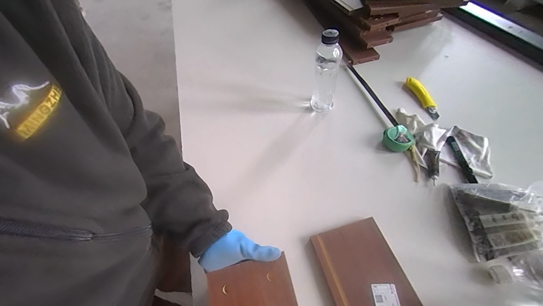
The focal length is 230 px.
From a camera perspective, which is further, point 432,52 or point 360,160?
point 432,52

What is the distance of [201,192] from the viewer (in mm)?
400

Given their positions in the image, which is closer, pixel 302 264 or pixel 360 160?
pixel 302 264

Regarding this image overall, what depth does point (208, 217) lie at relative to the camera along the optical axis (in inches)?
14.82

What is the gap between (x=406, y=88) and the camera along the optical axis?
0.736 meters

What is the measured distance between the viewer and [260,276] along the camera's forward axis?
390 mm

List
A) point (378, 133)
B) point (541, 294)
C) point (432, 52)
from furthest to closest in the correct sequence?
point (432, 52) → point (378, 133) → point (541, 294)

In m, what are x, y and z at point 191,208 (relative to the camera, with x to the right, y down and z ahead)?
(-0.127, 0.088, 0.368)

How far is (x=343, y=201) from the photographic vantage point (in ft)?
1.758

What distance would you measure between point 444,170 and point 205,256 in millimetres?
569

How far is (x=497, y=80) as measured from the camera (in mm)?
865

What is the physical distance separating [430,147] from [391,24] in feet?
1.699

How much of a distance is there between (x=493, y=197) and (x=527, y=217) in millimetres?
59

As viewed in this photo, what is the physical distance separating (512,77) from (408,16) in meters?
0.438

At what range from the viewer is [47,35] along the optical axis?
0.166 metres

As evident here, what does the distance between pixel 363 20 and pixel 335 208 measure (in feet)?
2.320

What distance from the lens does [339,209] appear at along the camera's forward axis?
0.520 m

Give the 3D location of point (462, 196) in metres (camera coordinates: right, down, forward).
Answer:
(0.400, 0.091, 0.485)

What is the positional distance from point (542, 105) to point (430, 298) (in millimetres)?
891

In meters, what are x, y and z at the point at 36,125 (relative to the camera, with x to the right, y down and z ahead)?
(-0.171, -0.020, 0.169)

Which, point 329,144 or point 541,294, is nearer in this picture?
point 541,294

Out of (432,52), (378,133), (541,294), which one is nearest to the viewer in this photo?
(541,294)

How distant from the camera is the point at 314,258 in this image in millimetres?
463
